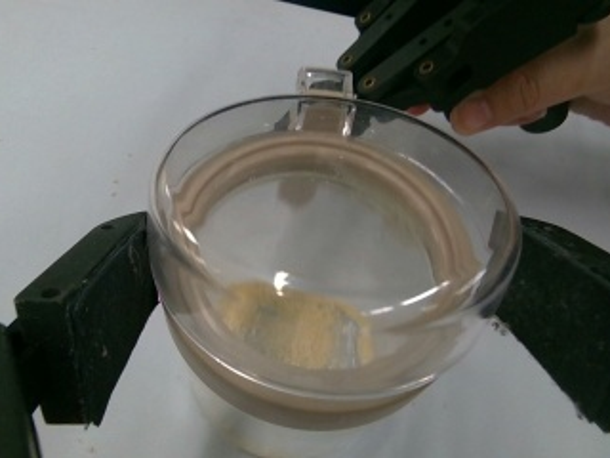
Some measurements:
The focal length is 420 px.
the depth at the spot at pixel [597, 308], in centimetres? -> 7.4 cm
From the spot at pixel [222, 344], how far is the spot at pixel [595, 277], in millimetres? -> 68 mm
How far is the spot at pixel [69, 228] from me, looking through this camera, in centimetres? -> 20.0 cm
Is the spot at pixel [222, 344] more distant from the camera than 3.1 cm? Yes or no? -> Yes
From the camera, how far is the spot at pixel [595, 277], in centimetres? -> 7.5 cm
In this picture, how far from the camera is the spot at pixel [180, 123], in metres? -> 0.252 m
